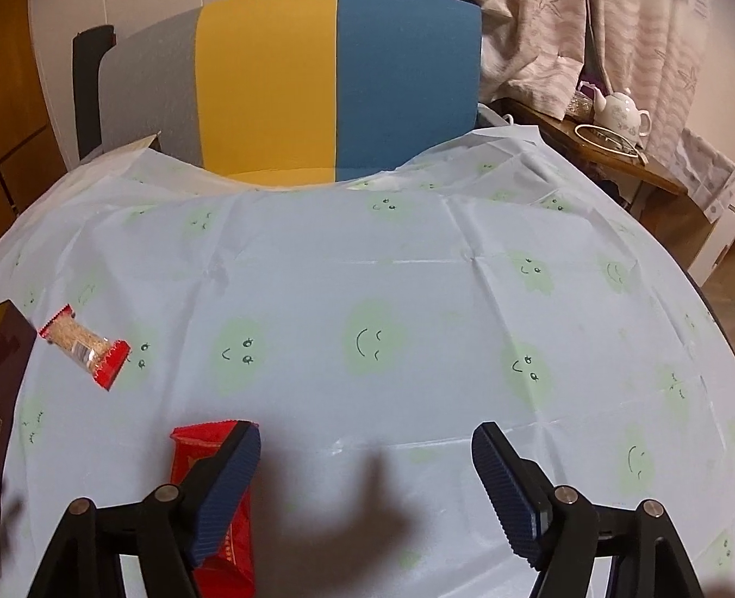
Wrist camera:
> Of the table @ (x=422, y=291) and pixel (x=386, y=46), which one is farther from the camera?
Pixel (x=386, y=46)
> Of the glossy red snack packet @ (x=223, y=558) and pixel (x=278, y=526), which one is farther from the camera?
Pixel (x=278, y=526)
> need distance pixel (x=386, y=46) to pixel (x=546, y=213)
About 61.7 cm
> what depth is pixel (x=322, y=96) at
About 74.0 cm
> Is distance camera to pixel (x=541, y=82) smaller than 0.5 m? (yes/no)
No
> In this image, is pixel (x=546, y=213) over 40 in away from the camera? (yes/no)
No
